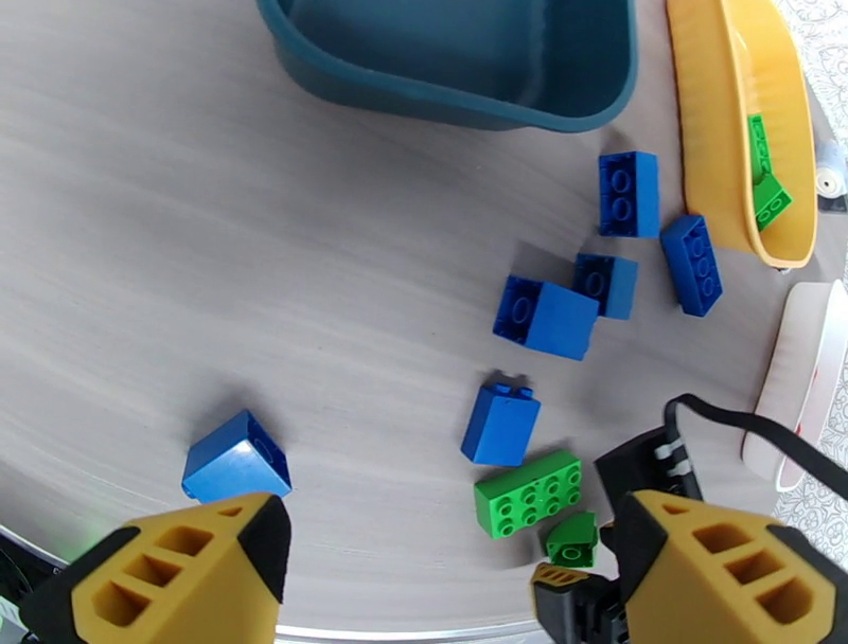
Operator: In a per-half count of items, which half's total, right or left, does the lone blue brick at (235, 458) not add to?
Robot: right
Operator: To hold on to the yellow container at (731, 128) for as long as possible while panning, which way should the camera go, left or right?
Robot: right
Operator: If I tell the robot to shift its gripper rightward in the camera frame, will that help it reach the lone blue brick at (235, 458)?
Robot: no
